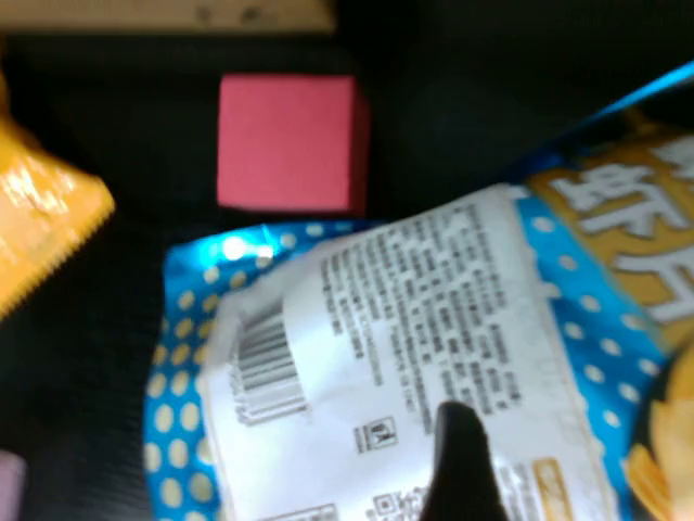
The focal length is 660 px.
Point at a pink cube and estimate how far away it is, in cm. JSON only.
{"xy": [293, 152], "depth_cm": 20.0}
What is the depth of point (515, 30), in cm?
21.6
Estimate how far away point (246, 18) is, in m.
0.225
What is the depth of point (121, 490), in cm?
23.3
